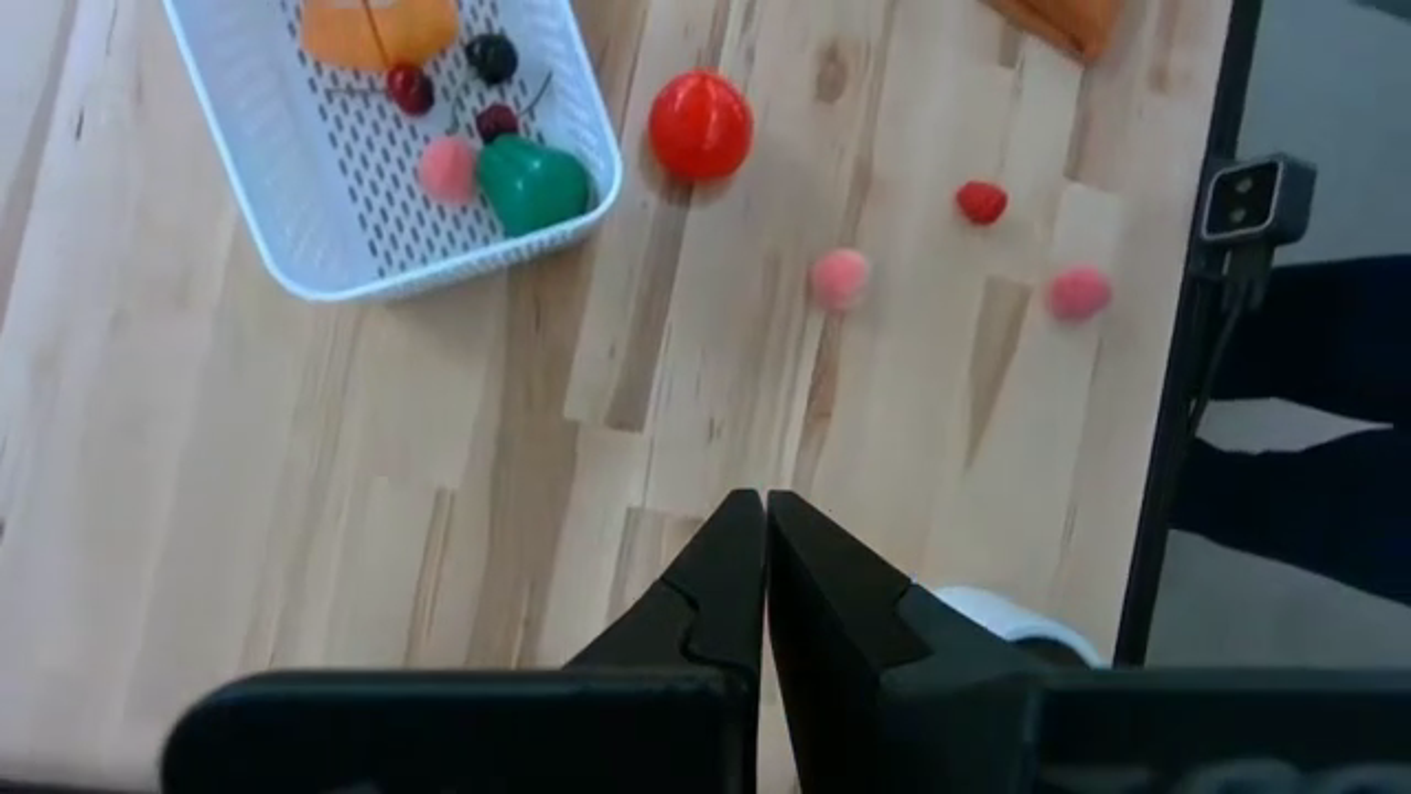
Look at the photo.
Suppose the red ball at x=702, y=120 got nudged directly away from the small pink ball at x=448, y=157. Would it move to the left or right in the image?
right

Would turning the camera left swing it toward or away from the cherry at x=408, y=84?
toward

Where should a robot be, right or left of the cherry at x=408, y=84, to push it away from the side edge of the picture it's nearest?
left

